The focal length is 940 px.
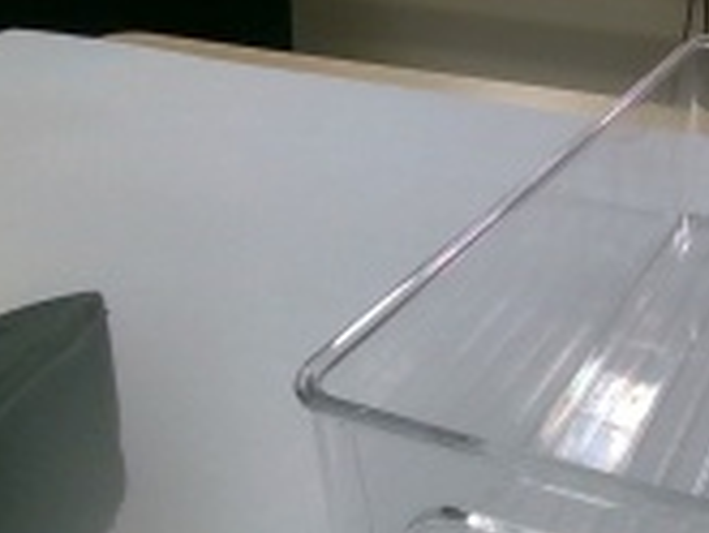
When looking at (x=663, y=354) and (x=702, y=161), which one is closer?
(x=663, y=354)

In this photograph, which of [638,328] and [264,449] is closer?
[264,449]

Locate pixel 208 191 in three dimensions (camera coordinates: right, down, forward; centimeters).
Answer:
(-6.3, -3.3, 42.6)

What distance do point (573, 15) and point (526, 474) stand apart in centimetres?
158.2

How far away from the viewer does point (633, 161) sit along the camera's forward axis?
0.287m

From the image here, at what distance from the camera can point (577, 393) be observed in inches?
10.51

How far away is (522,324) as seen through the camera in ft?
0.752

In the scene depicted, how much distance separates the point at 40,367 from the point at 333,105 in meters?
0.465

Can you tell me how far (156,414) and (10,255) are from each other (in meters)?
0.138

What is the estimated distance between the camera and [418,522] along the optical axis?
0.146m

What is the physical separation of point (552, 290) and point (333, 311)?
0.325 feet

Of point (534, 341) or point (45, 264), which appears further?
point (45, 264)

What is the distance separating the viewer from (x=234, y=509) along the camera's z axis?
0.778 ft

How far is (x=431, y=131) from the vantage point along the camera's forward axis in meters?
0.481

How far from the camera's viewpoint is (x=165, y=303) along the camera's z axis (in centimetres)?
33.7

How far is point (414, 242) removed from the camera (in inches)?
14.39

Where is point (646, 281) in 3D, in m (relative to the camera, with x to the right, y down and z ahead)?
(0.103, 0.005, 0.319)
